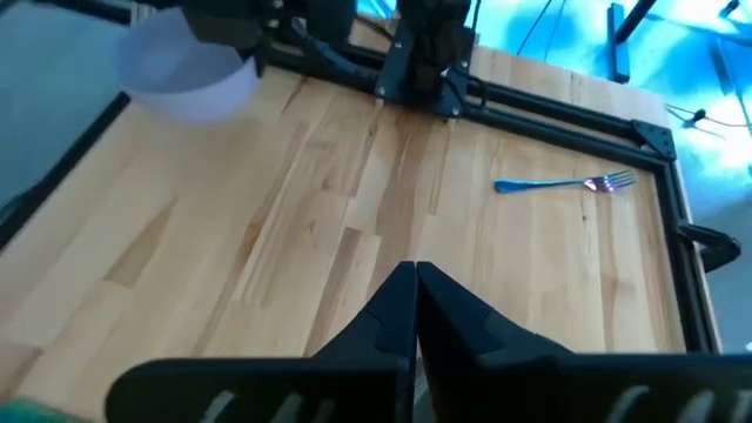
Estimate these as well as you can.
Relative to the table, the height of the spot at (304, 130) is 0.0 in.
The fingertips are 11.6 in off the table.
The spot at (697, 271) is 0.6 in above the table.
